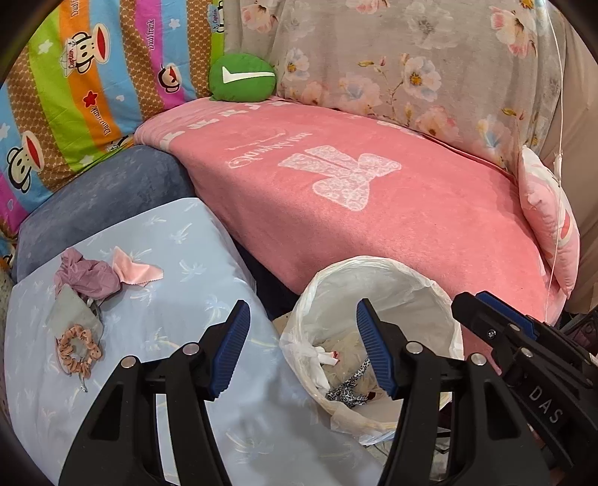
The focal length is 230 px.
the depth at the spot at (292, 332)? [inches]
10.0
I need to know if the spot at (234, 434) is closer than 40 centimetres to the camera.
yep
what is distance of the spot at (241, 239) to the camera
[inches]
23.3
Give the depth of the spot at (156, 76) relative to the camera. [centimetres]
62.9
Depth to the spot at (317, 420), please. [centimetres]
19.5
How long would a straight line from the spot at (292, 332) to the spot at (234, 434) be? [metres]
0.143
